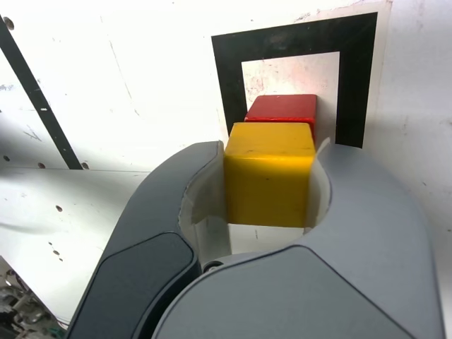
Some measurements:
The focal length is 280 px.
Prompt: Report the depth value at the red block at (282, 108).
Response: About 7 in.

